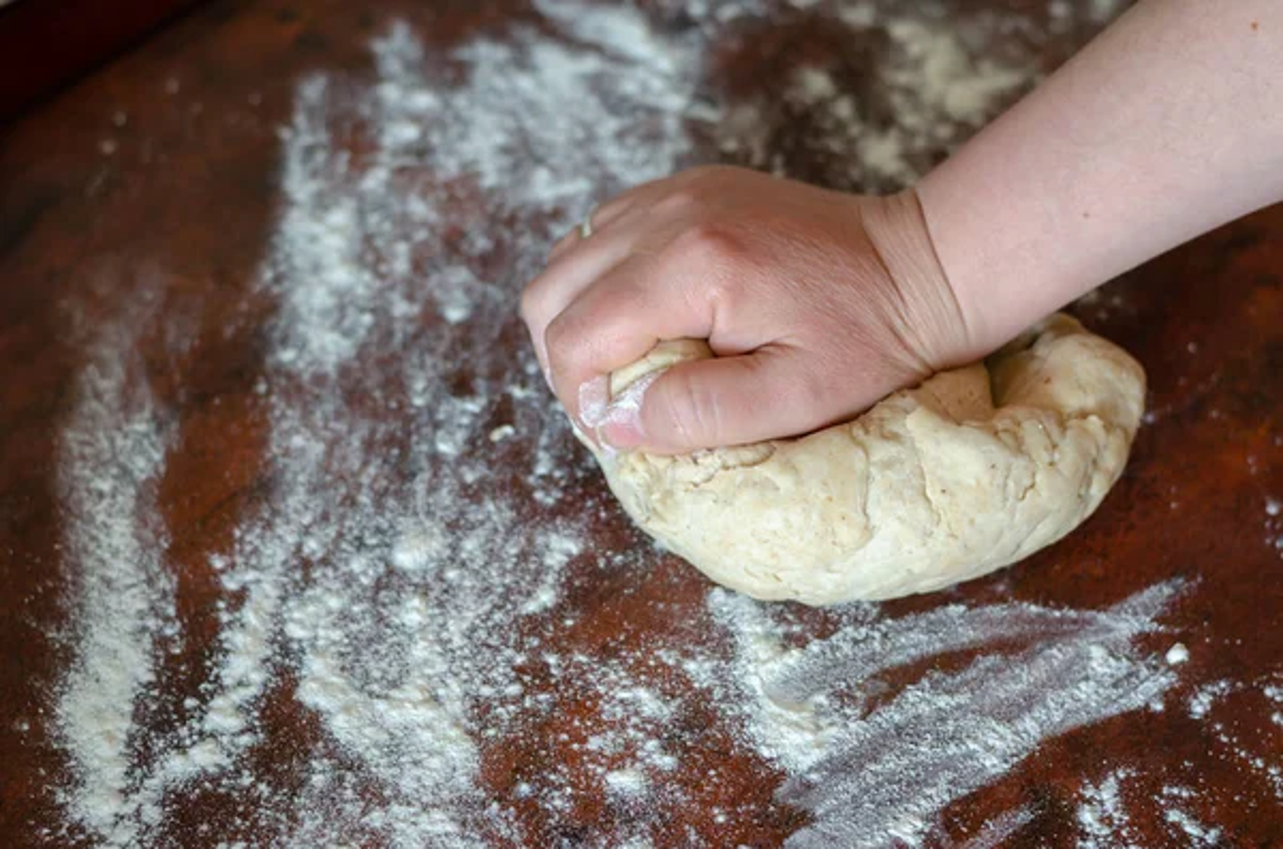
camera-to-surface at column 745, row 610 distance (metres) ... 0.642
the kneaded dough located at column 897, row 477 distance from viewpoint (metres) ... 0.605
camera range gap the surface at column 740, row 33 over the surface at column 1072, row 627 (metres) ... 0.185
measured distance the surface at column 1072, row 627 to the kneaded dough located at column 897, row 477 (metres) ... 0.090
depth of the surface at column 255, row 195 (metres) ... 0.757
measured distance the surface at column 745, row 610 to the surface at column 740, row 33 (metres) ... 0.303
